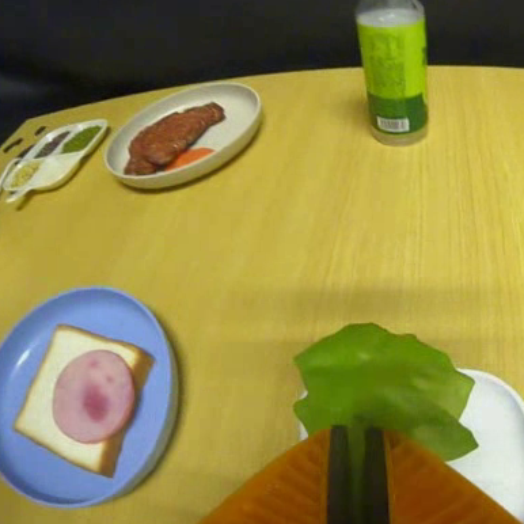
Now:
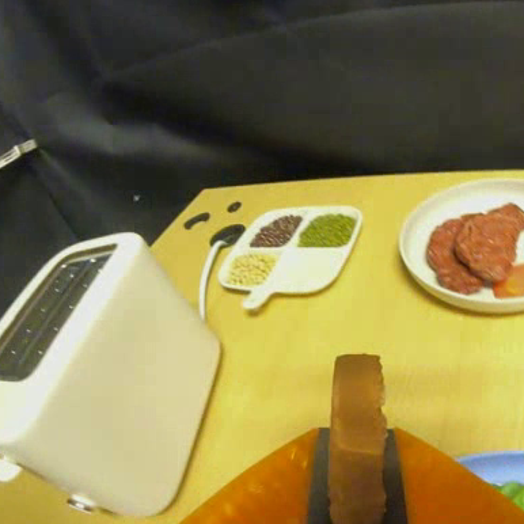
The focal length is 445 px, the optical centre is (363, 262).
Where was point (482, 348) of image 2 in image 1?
[138, 217]
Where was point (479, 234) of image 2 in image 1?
[163, 128]
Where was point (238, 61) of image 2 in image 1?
[38, 16]
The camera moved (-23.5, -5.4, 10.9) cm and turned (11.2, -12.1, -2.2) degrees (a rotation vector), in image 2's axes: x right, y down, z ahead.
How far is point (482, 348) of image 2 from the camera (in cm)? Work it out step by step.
Match in image 1: (138, 217)
Lens distortion: too large to triangulate
Depth ~ 34.6 cm
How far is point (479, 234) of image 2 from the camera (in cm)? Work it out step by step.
Match in image 1: (163, 128)
Lens distortion: too large to triangulate
Depth ~ 41.8 cm
